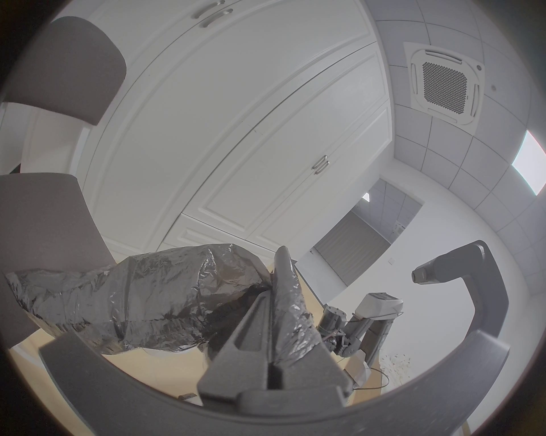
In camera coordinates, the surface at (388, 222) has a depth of 4.212 m.
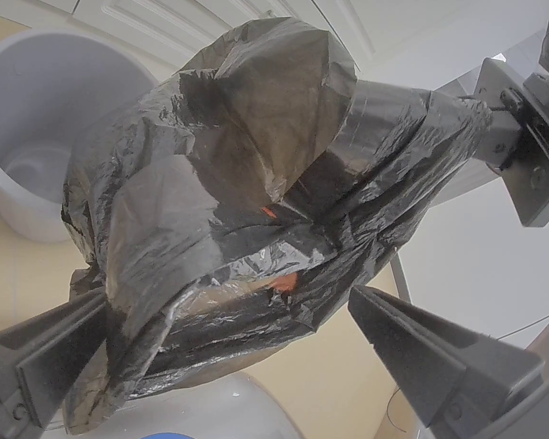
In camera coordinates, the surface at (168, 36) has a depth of 0.435 m.
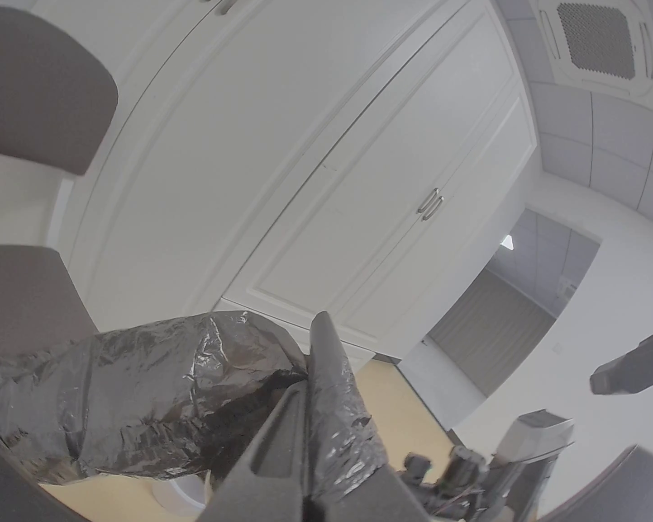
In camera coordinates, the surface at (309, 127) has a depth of 0.486 m.
